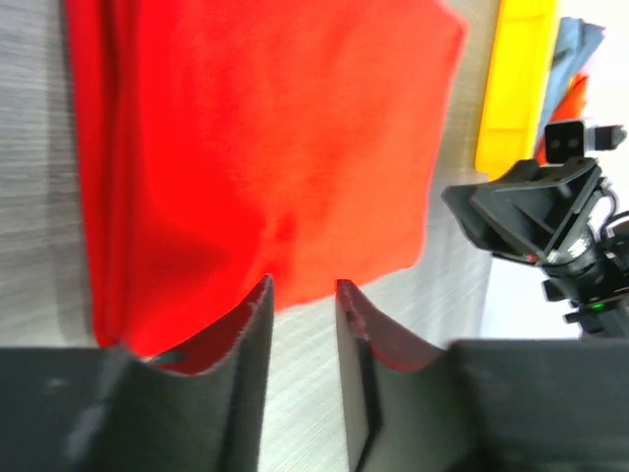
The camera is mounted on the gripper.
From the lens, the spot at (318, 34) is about 7.5 inches away.
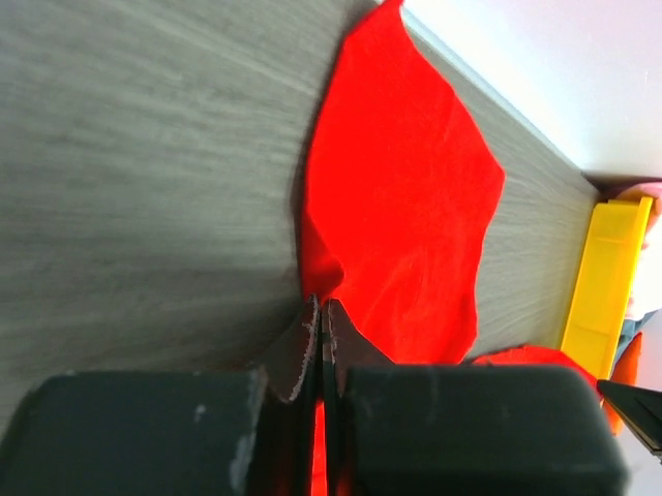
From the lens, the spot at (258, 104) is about 4.7 inches away.
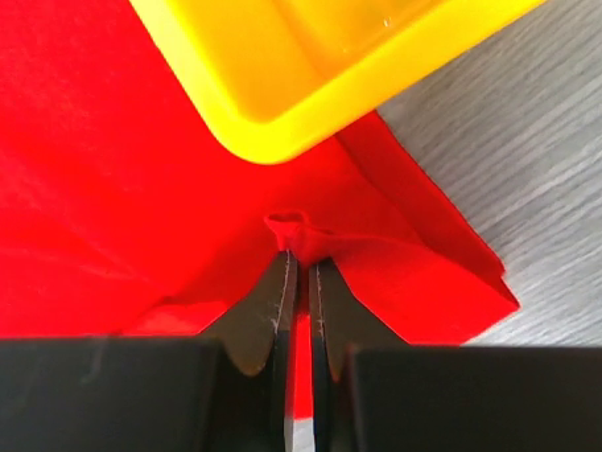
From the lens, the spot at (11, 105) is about 10.5 inches away.
